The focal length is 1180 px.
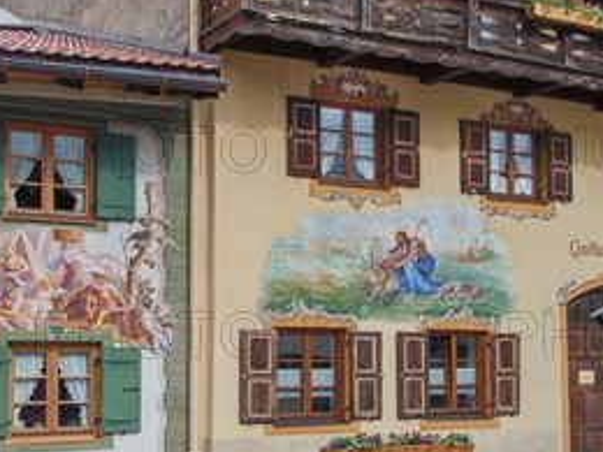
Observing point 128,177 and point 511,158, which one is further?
point 511,158

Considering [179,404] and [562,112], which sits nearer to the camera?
[179,404]

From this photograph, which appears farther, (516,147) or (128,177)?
(516,147)

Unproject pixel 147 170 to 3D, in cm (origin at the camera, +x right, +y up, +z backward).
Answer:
(-192, 69, -1465)

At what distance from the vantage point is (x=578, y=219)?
18.4 meters

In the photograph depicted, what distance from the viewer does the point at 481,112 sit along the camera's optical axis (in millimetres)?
17501

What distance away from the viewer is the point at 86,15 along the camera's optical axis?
18.3 m

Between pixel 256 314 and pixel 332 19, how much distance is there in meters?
3.90

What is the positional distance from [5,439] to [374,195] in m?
5.97

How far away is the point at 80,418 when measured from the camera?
558 inches

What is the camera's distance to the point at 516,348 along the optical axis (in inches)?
691

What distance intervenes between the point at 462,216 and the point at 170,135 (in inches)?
186

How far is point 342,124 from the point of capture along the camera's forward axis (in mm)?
16372

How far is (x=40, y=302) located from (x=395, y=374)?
515cm

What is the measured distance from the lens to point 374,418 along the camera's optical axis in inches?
635

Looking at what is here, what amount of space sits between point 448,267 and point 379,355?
1.73m

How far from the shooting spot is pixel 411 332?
16563 mm

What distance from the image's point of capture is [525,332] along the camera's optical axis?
17719 mm

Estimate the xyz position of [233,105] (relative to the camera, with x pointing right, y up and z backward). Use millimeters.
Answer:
(-892, 1570, -15375)

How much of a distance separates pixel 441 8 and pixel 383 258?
348 centimetres

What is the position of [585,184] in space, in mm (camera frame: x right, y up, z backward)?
(4391, 648, -18479)
